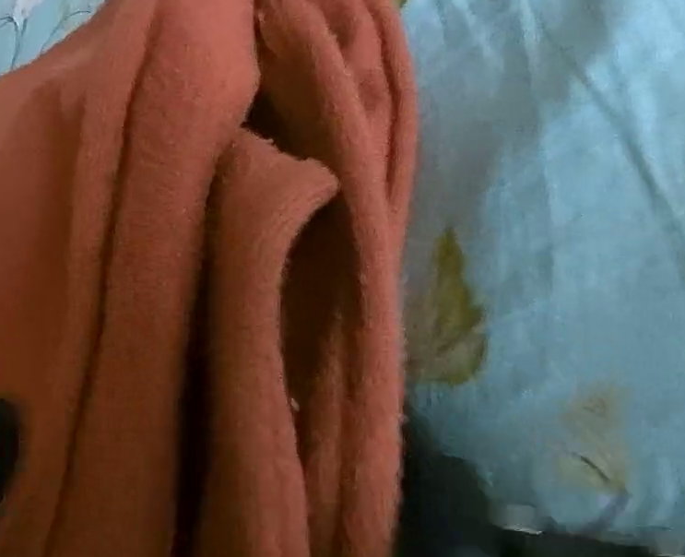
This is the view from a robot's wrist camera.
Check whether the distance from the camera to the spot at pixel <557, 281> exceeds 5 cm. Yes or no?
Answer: yes
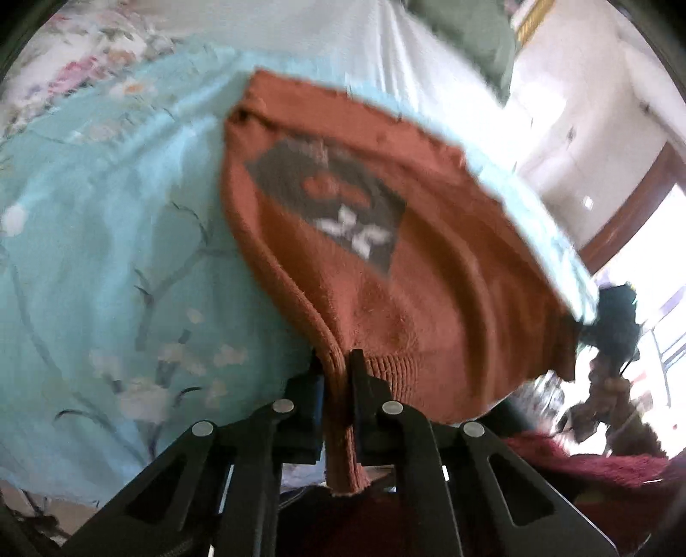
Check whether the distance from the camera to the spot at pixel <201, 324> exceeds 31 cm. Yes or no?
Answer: no
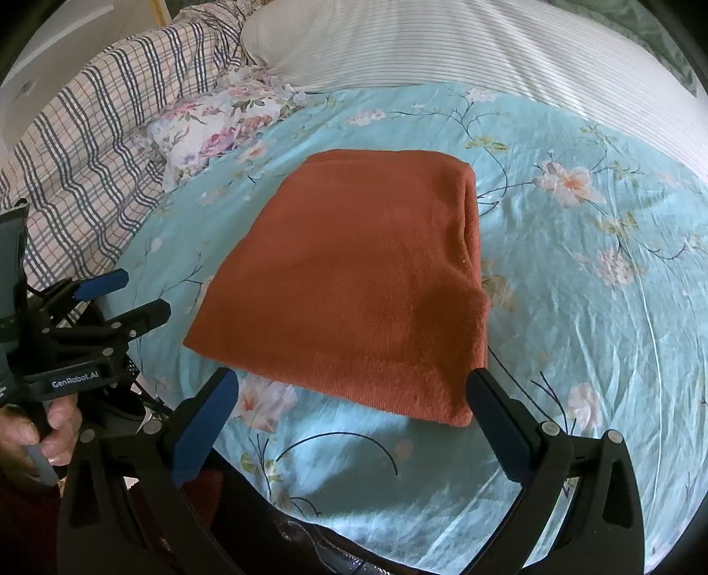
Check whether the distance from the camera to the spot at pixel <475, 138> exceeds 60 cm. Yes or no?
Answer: no
